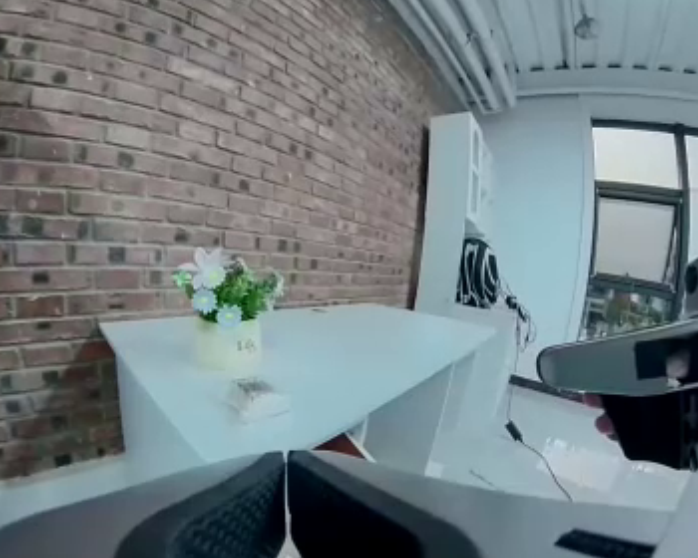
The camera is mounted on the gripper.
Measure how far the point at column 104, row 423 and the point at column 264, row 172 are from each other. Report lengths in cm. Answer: 86.8 cm.
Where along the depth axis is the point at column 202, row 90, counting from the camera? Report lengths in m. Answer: 0.699 m.
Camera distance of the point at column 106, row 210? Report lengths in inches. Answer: 21.2 in.
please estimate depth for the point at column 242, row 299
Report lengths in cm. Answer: 42.9 cm.
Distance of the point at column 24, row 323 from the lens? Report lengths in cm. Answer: 39.8 cm.
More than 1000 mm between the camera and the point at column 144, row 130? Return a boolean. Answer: False
